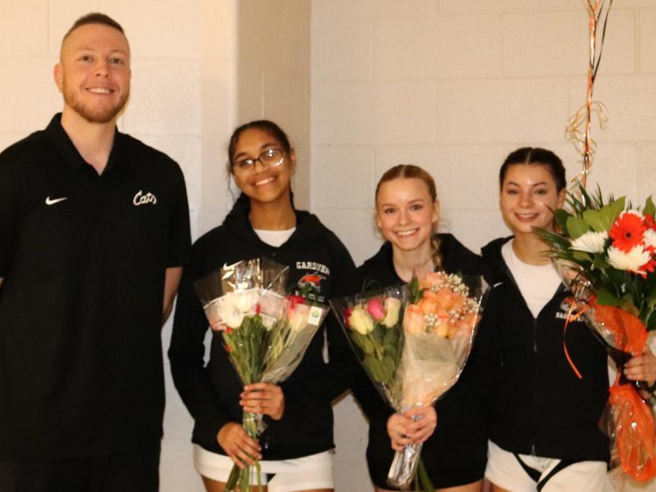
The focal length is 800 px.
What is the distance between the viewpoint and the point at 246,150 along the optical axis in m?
2.82

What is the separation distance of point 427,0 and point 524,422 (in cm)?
197

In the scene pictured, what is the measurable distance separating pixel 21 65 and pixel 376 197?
147 cm

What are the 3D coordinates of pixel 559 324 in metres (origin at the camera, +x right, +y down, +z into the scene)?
(0.79, 0.27, 2.75)

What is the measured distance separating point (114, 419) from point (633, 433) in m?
1.59

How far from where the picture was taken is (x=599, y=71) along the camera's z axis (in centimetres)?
354

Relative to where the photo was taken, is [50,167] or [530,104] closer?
[50,167]

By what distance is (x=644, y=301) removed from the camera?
95.4 inches

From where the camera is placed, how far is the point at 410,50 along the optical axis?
12.1ft

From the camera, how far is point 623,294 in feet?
7.89

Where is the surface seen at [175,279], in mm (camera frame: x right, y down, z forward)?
(-526, 116, 2770)

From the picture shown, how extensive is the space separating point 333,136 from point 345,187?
0.24 metres

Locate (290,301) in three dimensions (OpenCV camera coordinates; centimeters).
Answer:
(-11, 17, 239)

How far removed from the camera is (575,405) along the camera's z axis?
2.71 metres

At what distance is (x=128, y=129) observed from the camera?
3.14 m

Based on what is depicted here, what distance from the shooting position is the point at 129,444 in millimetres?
2444

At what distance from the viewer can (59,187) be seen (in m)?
2.39

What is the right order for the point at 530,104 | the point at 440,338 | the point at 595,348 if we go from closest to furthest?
the point at 440,338
the point at 595,348
the point at 530,104

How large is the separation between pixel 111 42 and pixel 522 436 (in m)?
1.86

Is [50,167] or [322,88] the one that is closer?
[50,167]

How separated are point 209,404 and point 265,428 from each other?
20 centimetres

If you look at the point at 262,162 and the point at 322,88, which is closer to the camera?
the point at 262,162

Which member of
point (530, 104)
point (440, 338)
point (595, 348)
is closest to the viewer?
point (440, 338)
